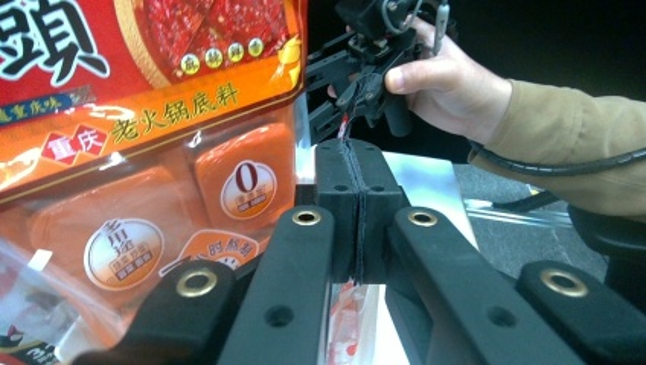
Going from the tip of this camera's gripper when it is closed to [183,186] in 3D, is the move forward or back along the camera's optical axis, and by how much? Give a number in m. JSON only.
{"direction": "forward", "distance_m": 0.056}

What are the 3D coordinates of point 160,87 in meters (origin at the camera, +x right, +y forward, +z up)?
(-0.072, 0.145, 0.042)

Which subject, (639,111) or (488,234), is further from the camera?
(488,234)

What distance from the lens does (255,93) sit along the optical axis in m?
0.173

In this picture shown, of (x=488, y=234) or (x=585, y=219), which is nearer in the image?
(x=585, y=219)

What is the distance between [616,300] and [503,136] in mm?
289

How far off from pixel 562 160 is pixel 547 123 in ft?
0.135

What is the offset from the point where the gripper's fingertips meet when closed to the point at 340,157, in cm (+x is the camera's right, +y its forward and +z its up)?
(0.1, 0.8, 0.4)

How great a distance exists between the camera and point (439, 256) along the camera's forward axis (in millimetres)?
66

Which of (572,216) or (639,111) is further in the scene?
(572,216)

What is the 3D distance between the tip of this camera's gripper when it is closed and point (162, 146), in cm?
9.1

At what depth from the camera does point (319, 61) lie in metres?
0.315

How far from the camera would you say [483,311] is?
0.172ft

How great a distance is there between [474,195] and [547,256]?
0.344m

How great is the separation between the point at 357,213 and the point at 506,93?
10.53 inches

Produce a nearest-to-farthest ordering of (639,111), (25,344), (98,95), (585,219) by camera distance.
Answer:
(98,95), (25,344), (639,111), (585,219)

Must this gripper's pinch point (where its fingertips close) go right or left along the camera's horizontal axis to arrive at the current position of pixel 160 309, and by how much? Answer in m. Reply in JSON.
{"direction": "left", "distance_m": 0.032}

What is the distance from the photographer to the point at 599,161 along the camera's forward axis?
0.986ft

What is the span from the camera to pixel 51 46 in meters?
0.118

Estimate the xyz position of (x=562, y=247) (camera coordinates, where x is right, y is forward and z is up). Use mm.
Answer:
(881, 1203, -236)

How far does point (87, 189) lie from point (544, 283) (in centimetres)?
16.1

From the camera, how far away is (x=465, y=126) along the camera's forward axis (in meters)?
0.317

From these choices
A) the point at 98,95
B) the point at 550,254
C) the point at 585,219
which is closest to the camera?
the point at 98,95

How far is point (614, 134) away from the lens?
295 millimetres

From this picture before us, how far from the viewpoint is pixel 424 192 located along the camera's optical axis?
1.231 ft

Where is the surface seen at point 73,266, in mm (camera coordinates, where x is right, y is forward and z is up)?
(-108, 142, -37)

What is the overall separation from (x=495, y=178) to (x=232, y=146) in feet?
5.083
